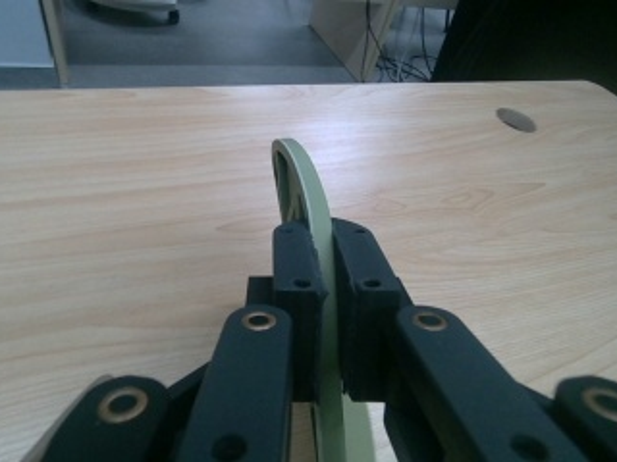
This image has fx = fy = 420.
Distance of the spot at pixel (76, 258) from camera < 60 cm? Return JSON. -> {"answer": true}
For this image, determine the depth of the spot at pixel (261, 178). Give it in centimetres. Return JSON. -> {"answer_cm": 33.1}
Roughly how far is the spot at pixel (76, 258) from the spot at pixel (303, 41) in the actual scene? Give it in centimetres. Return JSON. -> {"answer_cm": 192.4}
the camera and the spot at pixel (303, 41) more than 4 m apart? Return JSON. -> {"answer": false}
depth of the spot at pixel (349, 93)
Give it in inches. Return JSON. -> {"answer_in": 18.1}
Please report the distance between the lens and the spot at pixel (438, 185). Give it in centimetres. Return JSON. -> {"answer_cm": 38.1}
